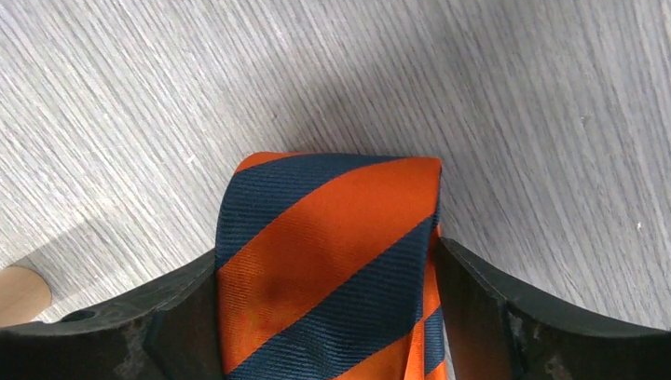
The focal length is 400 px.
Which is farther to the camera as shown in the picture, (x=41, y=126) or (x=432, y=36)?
(x=41, y=126)

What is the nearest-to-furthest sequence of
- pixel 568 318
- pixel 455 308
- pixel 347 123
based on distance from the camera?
pixel 568 318, pixel 455 308, pixel 347 123

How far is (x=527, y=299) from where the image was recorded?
0.082 metres

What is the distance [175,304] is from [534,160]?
0.118m

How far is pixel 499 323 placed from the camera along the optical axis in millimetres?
79

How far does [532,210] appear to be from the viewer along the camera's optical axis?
0.462 ft

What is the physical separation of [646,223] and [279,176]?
13.0 centimetres

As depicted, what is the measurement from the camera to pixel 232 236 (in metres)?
0.106

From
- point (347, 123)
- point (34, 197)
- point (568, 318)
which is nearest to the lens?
point (568, 318)

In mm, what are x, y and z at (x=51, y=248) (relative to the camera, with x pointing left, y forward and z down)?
(118, 171, 24)

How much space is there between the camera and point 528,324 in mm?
66

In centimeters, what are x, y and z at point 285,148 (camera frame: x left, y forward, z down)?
(1.7, 14.3, -1.5)

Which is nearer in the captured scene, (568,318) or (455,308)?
(568,318)

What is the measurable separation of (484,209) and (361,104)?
2.27 inches

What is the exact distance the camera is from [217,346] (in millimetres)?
105

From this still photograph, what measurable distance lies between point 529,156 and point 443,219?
36 millimetres

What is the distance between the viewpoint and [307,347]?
10.2 cm

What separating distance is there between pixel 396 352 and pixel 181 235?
0.331 feet

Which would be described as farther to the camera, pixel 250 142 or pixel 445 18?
pixel 250 142

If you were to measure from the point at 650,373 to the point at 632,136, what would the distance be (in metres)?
0.112

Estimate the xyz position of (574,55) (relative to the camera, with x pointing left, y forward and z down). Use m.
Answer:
(-0.074, 0.121, -0.042)

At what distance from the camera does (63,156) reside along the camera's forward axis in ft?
0.506

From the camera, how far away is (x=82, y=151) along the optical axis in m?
0.152
